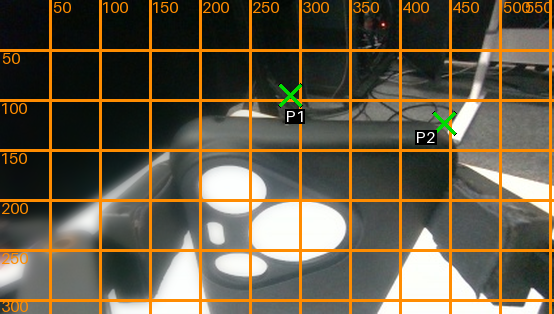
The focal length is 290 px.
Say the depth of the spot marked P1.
The depth of the spot marked P1 is 5.3 feet.
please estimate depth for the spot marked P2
The depth of the spot marked P2 is 4.7 feet.
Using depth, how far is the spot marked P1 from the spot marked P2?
The spot marked P1 and the spot marked P2 sit about 2.7 feet from each other.
